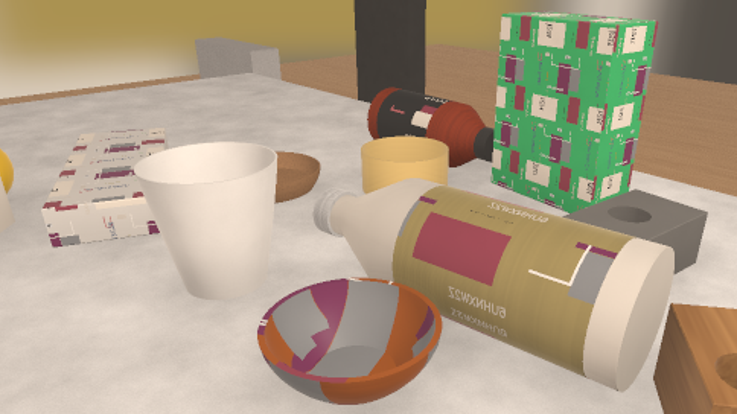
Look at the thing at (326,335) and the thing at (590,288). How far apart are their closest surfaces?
0.8 cm

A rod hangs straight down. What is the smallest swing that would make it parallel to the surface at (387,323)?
40°

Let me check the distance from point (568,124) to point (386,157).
17.3 cm

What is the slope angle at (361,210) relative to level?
52°

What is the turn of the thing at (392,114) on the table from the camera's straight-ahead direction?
38°

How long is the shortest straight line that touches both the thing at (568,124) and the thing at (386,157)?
4.1 cm

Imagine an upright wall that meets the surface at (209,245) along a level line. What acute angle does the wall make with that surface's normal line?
79°

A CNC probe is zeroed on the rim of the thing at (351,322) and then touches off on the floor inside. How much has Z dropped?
2.7 cm

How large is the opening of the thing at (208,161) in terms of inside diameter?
7.5 cm

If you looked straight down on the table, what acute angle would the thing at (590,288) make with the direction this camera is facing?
47°

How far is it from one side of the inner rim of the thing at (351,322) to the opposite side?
7.7 cm

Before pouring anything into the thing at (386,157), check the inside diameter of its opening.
7.3 cm

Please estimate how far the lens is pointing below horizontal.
23°

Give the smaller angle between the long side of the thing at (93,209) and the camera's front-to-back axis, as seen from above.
16°

